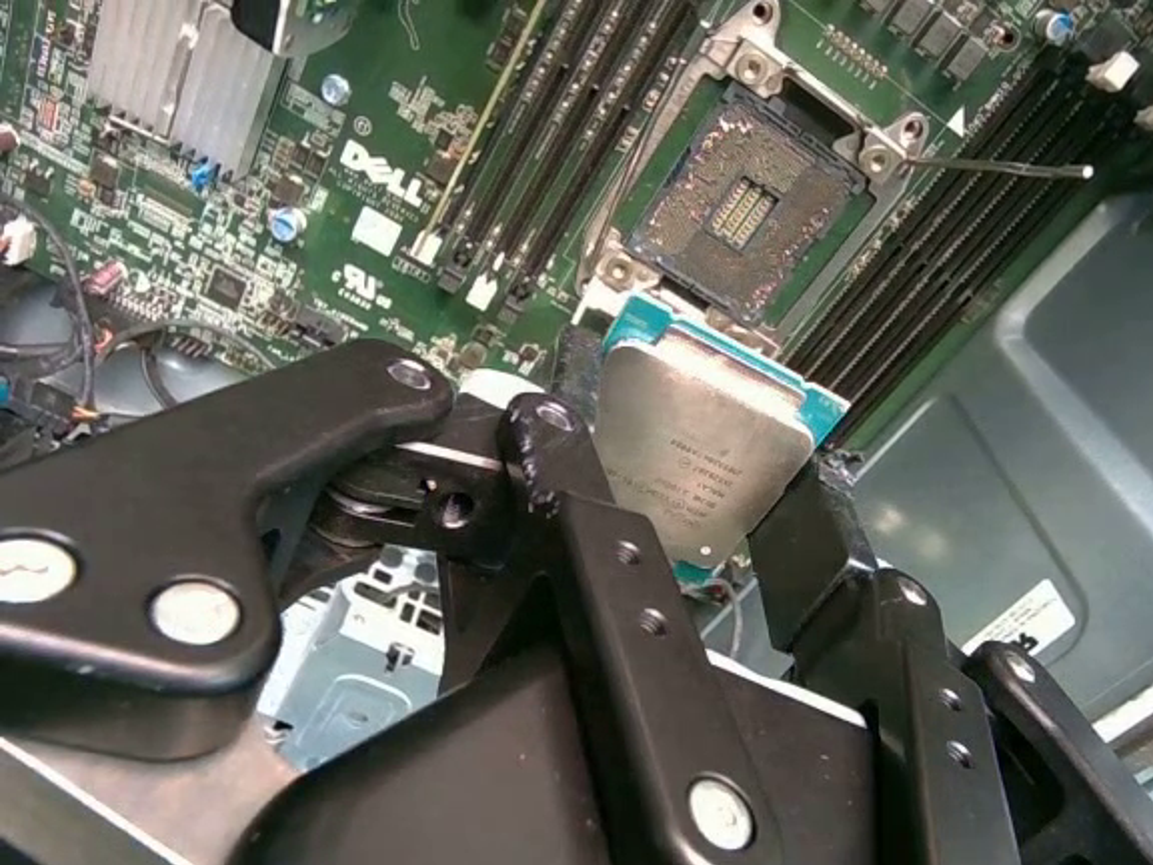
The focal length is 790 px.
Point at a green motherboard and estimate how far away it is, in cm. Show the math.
Position in the image: (465, 169)
Endpoints: (47, 215), (1083, 215)
Size in pixels = 1083 - 47 = 1036 px
Physical size: about 33.0 cm
Depth = focal length * physical size / size in pixels = 790 * 33.0 / 1036 = 25.2 cm
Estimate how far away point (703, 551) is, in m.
0.16
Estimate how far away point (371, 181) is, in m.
0.24
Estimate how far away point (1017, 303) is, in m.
0.26
